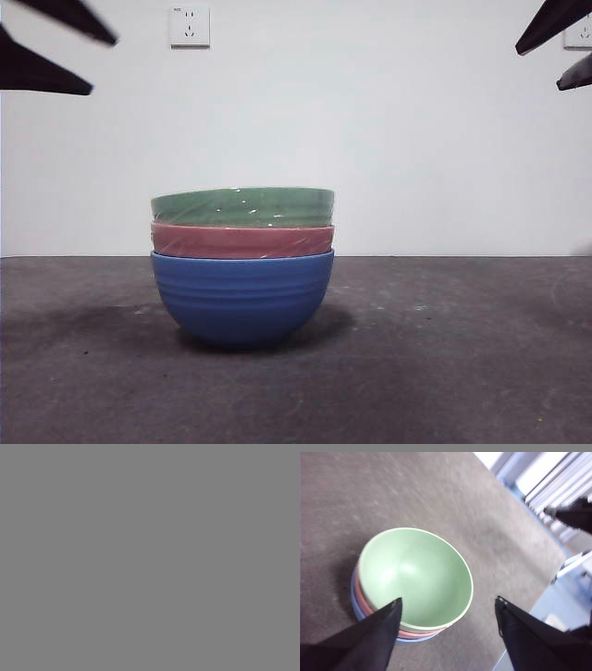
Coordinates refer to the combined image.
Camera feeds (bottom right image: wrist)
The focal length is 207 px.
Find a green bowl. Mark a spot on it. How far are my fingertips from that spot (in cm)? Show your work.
Where the fingertips would meet: at (449, 603), depth: about 13.3 cm
Green bowl: at (414, 577), depth: about 36.0 cm
Ahead = object depth - fingertip depth = 36.0 - 13.3 = 22.7 cm
Right of the fingertips: about -6.0 cm
Down from the fingertips: about 0.1 cm
Straight-line distance = sqrt(ahead^2 + right^2 + down^2) = sqrt(22.7^2 + (-6.0)^2 + 0.1^2) = 23.5 cm
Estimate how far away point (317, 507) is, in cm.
37.9
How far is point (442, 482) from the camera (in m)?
0.682
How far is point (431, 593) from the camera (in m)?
0.347
